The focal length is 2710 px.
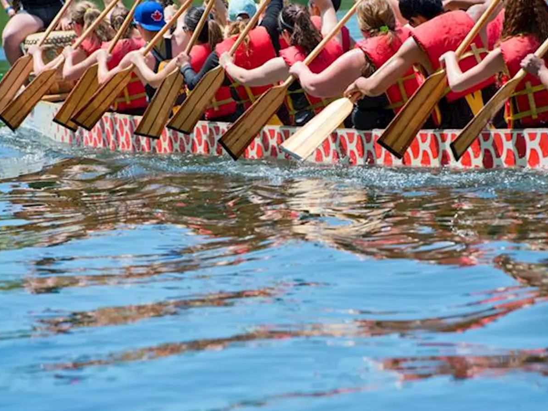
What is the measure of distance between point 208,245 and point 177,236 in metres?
0.67

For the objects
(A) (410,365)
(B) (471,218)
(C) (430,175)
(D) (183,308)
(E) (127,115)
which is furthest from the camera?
(E) (127,115)

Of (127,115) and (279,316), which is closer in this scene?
(279,316)

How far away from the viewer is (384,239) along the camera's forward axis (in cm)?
1275

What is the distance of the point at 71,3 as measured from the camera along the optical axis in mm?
26410

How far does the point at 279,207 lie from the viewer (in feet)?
49.5

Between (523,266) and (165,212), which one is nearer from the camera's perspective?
(523,266)

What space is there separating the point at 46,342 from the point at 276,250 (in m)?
2.77

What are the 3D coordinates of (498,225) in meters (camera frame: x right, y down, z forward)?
(1.06, 0.09, 12.83)

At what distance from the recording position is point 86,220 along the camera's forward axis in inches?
608

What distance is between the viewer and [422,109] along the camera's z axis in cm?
1551

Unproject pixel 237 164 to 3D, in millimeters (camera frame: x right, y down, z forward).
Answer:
(-253, -285, 18657)

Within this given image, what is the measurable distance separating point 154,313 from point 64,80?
14257mm

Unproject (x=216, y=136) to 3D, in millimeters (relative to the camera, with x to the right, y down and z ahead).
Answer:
(-419, -498, 19641)

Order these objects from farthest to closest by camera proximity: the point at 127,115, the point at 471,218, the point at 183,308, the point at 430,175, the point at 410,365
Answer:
the point at 127,115 → the point at 430,175 → the point at 471,218 → the point at 183,308 → the point at 410,365

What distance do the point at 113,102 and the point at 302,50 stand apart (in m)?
6.03

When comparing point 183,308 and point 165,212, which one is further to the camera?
point 165,212

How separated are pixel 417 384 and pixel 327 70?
855cm

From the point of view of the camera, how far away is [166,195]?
55.0 ft

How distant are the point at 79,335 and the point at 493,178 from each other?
17.0ft

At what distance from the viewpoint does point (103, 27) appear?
77.8ft

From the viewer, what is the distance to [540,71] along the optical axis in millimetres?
14326

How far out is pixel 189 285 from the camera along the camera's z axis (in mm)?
11571
